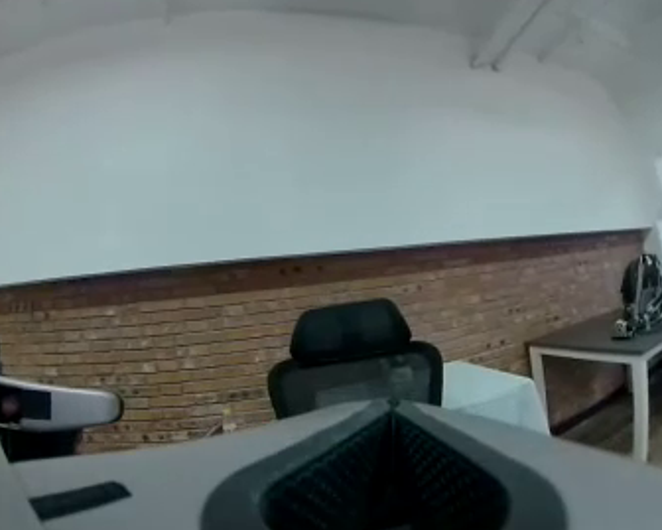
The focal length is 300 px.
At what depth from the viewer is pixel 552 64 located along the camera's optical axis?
185.7 centimetres

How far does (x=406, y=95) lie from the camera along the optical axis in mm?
1579

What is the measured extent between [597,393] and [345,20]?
10.379 ft

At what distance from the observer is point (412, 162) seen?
1505 mm

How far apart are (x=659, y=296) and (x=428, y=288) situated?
52.09 inches

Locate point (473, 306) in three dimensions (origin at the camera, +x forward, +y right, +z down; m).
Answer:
(1.539, 0.799, 0.239)

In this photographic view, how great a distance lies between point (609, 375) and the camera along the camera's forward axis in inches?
61.25

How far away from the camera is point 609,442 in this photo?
115.1 cm

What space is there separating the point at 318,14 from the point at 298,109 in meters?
0.819

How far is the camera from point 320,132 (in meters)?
1.473

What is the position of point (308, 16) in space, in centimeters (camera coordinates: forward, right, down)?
(160.8, -20.7, -158.7)

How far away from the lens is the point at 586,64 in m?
1.825

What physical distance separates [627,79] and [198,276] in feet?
12.605

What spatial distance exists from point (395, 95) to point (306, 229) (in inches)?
38.11

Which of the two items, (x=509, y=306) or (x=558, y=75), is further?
(x=558, y=75)

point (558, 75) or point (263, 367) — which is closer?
point (263, 367)

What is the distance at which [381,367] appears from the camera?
82.8 cm

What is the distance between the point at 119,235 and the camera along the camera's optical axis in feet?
4.257

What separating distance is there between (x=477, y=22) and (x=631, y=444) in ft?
9.988

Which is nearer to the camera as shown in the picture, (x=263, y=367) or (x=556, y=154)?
(x=263, y=367)

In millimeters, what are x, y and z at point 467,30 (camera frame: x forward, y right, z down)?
(1726, 955, -1784)
